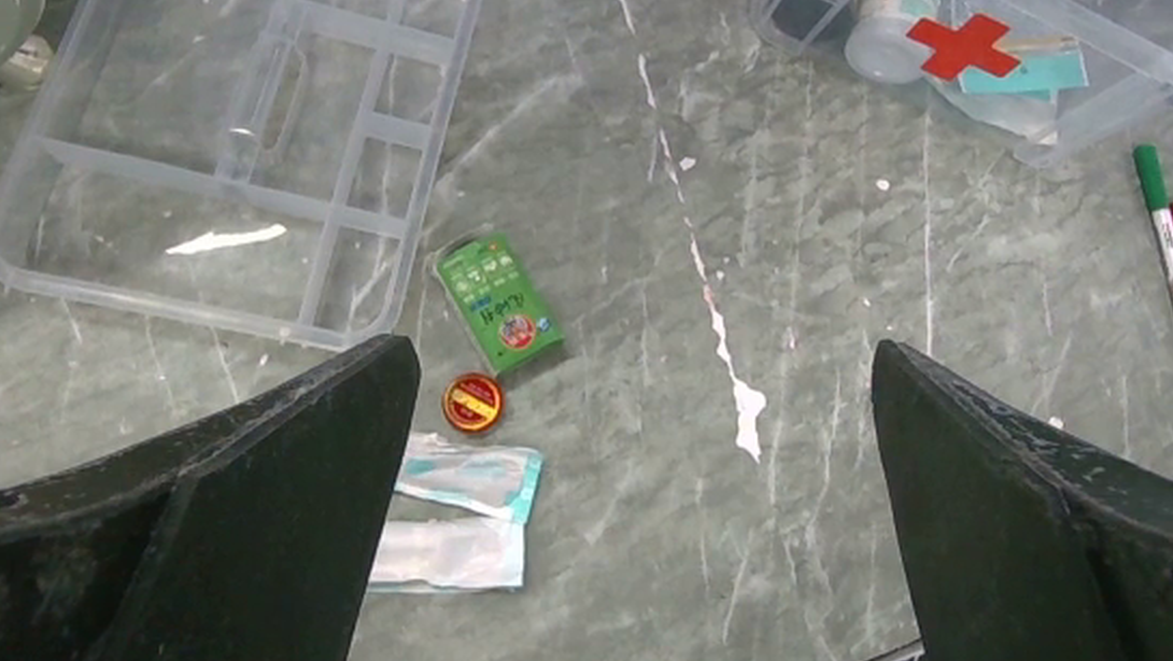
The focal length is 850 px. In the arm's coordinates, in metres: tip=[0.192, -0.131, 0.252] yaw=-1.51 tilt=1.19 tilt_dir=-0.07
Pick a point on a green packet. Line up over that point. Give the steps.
Green packet: at (489, 287)
Spot straight below the gripper: (521, 452)
Error right in the image: about -0.019 m
Error up in the image: about 0.069 m
Image right, in the arm's axes = (cos(yaw), sin(yaw)) = (cos(-1.51), sin(-1.51)) = (0.061, -0.998)
Image up, in the arm's axes = (-sin(yaw), cos(yaw)) = (0.998, 0.061)
Move = error right * image right + error up * image up = -0.019 * (0.061, -0.998) + 0.069 * (0.998, 0.061) = (0.068, 0.023) m
Target = tip + move = (0.192, -0.131) + (0.068, 0.023) = (0.260, -0.108) m
Distance to move = sqrt(0.068^2 + 0.023^2) = 0.072 m
Already lined up (within 0.02 m)? 0.072 >= 0.02, so no
